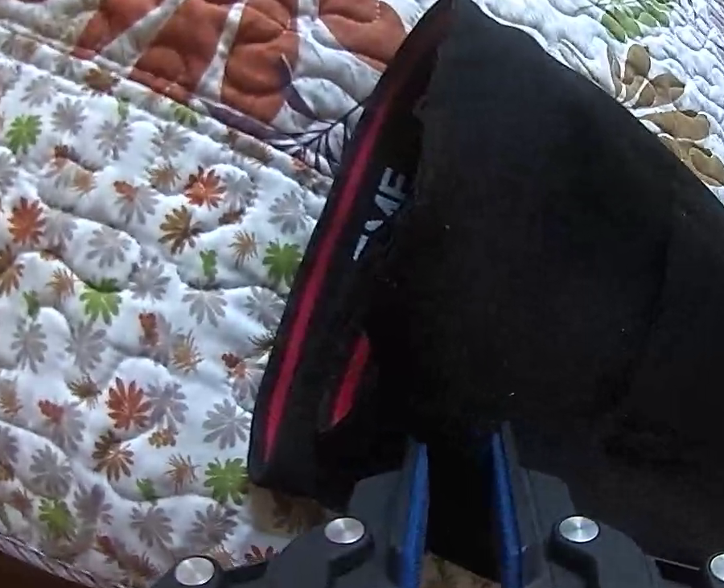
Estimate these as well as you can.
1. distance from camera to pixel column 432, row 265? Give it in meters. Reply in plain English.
About 0.118m.
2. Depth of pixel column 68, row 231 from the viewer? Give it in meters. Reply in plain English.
It's 0.131m away.
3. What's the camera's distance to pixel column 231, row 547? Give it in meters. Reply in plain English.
I'd estimate 0.133m.
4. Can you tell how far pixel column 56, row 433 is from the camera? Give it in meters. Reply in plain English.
That's 0.121m.
